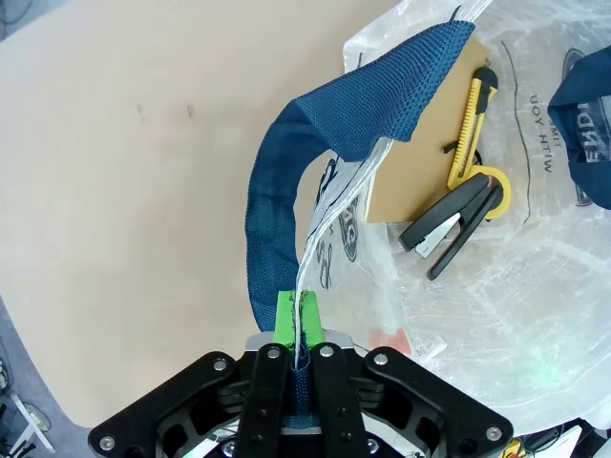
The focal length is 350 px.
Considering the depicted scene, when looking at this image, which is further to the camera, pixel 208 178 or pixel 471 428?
pixel 208 178

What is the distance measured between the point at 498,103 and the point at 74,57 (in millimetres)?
473

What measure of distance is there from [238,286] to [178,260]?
0.242ft

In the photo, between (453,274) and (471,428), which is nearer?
(471,428)

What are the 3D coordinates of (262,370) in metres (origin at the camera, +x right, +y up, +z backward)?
(-0.013, -0.041, -0.098)

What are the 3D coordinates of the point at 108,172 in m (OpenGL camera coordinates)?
(-0.216, 0.068, -0.334)

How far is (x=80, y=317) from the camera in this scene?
0.374m

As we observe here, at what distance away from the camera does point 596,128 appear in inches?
7.79

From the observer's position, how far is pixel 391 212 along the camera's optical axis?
314mm

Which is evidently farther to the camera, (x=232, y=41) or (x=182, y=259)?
(x=182, y=259)

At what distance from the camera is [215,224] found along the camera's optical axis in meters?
0.359

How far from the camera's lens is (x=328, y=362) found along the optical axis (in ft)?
0.334

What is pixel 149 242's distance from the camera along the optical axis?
0.358m

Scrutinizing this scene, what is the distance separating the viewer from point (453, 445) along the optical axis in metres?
0.070

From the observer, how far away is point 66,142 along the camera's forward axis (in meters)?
0.319

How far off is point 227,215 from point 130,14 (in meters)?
0.254

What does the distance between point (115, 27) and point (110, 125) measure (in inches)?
4.47
